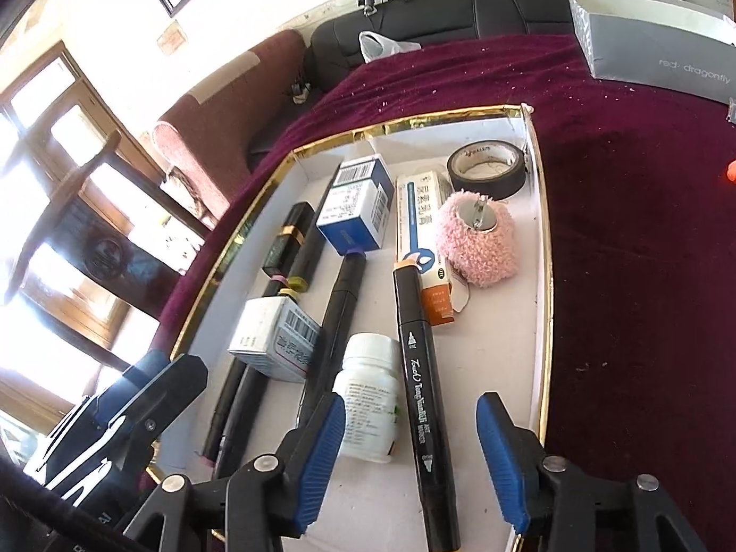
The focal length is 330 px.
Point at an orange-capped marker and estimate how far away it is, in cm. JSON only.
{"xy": [421, 401], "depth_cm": 13.7}
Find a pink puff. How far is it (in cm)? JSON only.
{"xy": [478, 237], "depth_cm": 16.5}
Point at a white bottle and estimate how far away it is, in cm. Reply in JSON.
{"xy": [370, 396], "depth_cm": 13.8}
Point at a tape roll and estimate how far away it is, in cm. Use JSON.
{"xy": [487, 167], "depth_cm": 23.2}
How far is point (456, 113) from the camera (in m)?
0.227
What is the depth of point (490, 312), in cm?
17.2
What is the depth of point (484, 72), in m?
0.335
